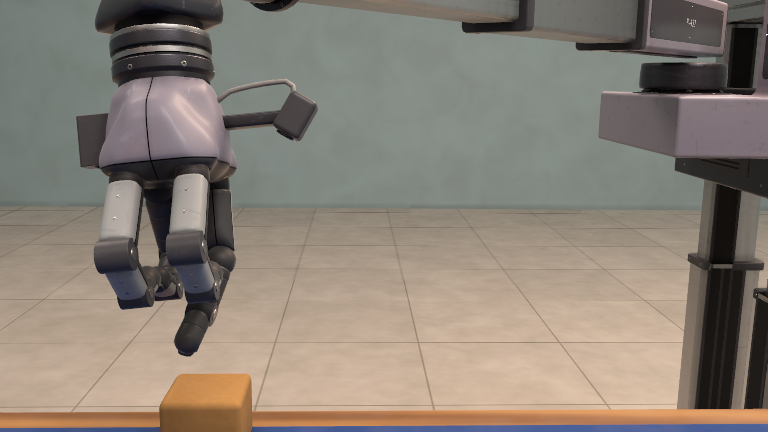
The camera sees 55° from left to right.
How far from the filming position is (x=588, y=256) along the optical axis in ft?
15.204

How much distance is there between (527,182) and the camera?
6.238 meters

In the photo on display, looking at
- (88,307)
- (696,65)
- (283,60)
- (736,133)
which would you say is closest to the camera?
(736,133)

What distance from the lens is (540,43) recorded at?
237.21 inches

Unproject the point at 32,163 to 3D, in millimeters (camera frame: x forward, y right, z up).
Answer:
(6055, -2895, 432)

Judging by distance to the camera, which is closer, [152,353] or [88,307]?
[152,353]

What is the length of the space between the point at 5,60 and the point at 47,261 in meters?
2.409

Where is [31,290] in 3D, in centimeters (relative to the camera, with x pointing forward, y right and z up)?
(376.2, -180.4, -38.1)

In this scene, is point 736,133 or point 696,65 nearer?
point 736,133

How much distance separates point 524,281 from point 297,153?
2.704 meters

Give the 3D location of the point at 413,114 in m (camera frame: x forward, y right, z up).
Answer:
(6.095, 0.245, 0.842)

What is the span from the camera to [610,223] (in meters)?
5.704

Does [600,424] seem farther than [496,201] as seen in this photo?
No

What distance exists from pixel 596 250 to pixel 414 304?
172.8 cm

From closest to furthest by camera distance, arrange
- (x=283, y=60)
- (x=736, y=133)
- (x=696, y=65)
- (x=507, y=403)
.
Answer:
(x=736, y=133), (x=696, y=65), (x=507, y=403), (x=283, y=60)

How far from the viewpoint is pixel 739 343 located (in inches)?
57.89

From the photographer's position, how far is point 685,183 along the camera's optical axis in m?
6.290

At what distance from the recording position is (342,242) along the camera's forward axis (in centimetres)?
493.6

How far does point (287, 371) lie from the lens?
2.775 metres

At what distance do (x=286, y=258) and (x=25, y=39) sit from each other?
3137 millimetres

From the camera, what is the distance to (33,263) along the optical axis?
4.293 meters

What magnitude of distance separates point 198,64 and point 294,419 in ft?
1.141

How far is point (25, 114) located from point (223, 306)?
3.481 meters
